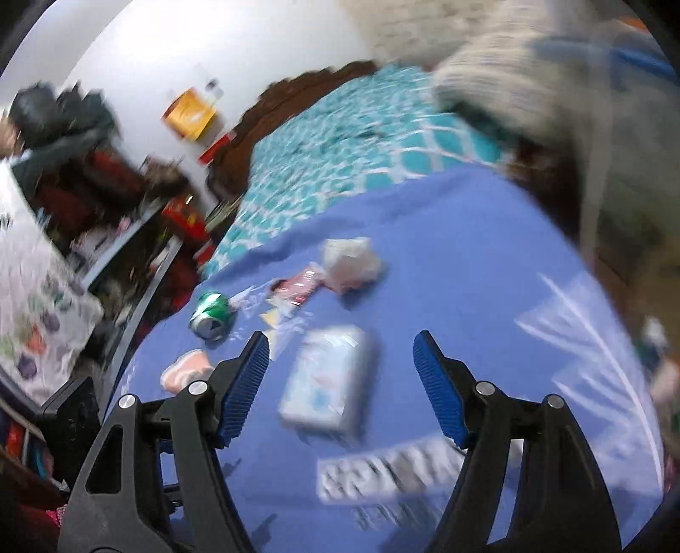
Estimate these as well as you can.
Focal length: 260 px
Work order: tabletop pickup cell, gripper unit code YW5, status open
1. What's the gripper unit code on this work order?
The gripper unit code is YW5.
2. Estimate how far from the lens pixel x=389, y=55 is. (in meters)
1.52
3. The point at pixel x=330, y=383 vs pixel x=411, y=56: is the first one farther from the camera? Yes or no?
No
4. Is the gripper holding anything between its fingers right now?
No, the gripper is open and nothing is held between its fingers.
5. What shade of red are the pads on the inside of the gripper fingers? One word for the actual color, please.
Blue
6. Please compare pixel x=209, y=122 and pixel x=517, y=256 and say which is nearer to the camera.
pixel x=517, y=256
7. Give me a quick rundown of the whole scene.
An open black gripper is over a blue cloth-covered surface with a pale block-shaped package, a crumpled green and silver can and some crumpled wrappers on it. Behind it is a bed with a teal and white patterned cover and a dark wooden headboard. Cluttered shelves stand on the left, and the view is tilted and partly blurred.
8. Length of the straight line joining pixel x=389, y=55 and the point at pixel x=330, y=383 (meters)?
2.30
